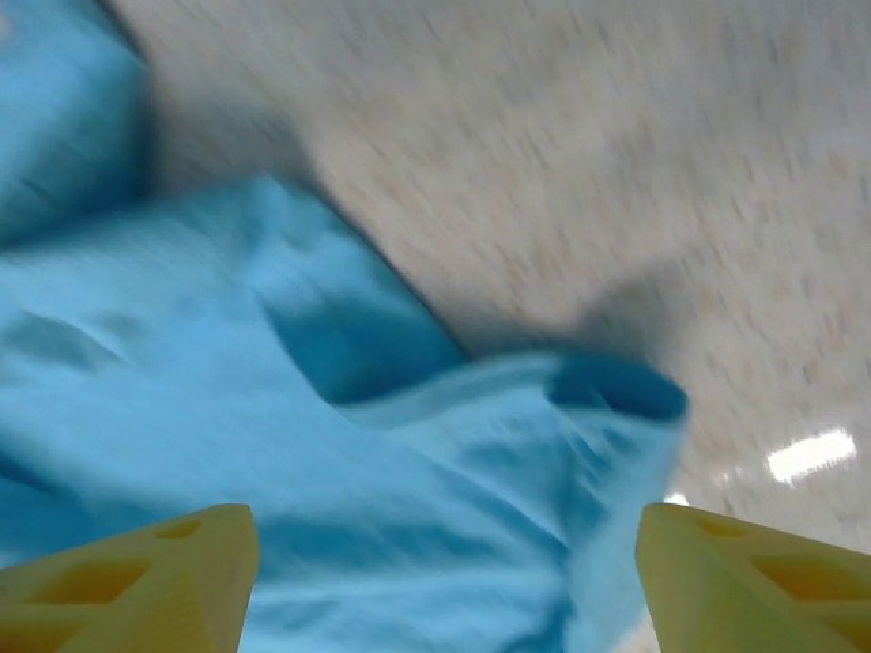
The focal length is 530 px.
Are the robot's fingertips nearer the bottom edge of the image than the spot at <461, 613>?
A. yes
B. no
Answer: B
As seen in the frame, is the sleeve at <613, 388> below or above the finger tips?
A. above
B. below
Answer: A
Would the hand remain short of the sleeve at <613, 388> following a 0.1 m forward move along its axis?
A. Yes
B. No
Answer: B
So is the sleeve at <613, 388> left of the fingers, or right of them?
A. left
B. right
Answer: B
